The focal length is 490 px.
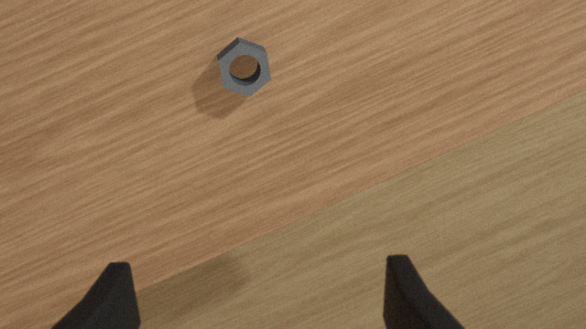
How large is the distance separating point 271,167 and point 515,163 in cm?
102.1

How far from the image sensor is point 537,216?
1373 mm

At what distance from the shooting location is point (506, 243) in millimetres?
1397

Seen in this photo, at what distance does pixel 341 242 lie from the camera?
128.5 cm

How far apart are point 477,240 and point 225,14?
118.7cm

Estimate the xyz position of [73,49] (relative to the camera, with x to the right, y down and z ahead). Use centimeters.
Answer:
(-16.7, -8.8, 37.4)

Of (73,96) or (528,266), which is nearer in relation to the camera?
(73,96)

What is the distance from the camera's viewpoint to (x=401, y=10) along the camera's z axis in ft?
1.34

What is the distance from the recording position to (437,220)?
1.31m

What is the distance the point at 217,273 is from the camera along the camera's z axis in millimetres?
1255

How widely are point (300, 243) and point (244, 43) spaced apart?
0.93 m

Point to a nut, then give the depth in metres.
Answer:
(249, 81), 0.398 metres

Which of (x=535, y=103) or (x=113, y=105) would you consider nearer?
(x=113, y=105)

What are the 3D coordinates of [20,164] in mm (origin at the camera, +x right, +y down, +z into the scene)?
(-225, 0, 406)

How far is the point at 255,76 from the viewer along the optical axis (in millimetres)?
401

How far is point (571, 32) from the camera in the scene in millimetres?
447

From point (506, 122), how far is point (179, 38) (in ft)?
1.03
